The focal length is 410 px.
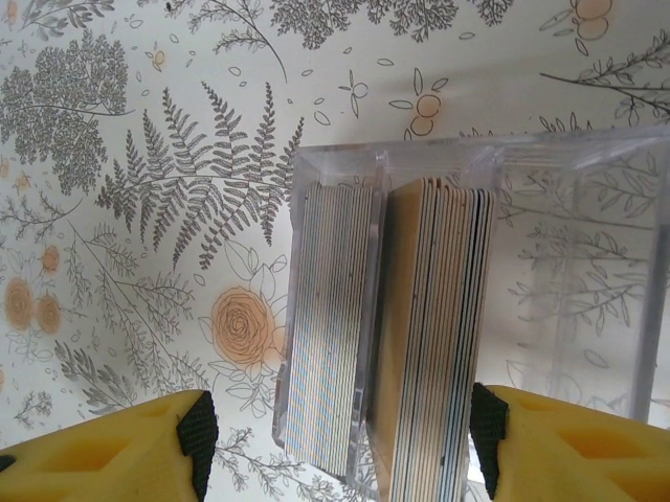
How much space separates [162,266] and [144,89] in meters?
0.105

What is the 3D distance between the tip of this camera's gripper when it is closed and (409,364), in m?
0.019

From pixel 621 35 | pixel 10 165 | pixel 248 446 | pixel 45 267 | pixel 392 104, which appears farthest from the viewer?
pixel 10 165

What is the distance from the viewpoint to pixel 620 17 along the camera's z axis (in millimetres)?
133

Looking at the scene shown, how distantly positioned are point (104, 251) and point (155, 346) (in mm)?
73

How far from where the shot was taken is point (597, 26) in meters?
0.135

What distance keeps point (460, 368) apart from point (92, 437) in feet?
0.245

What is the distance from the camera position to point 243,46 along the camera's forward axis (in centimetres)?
20.5

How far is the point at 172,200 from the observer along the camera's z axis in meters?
0.229

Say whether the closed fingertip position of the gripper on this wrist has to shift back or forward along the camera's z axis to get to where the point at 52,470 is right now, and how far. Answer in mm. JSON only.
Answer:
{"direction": "back", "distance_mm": 32}

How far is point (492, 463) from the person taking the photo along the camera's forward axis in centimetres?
8.3

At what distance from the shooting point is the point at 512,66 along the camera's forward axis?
0.148m

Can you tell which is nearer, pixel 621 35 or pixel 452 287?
pixel 452 287

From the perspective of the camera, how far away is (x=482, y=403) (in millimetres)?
87

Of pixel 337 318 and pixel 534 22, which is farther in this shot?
pixel 534 22

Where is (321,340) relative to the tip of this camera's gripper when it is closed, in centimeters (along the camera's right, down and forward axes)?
(-0.6, -1.0, 2.6)

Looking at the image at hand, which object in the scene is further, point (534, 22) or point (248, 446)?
point (248, 446)

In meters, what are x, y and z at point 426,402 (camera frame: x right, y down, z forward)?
(0.021, 0.036, 0.097)

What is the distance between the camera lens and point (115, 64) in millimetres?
251

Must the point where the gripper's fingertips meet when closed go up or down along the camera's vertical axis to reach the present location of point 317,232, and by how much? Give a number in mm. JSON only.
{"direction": "up", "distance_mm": 41}

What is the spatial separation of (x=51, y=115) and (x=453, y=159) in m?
0.283

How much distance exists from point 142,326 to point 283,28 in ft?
0.597

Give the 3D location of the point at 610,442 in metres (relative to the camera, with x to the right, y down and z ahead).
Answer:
(0.046, 0.033, 0.069)

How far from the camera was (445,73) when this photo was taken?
0.521ft

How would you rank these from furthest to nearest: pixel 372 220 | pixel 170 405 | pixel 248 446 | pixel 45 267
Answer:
pixel 45 267, pixel 248 446, pixel 372 220, pixel 170 405

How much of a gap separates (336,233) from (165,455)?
69mm

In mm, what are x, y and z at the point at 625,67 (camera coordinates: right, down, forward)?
(94, -60, 132)
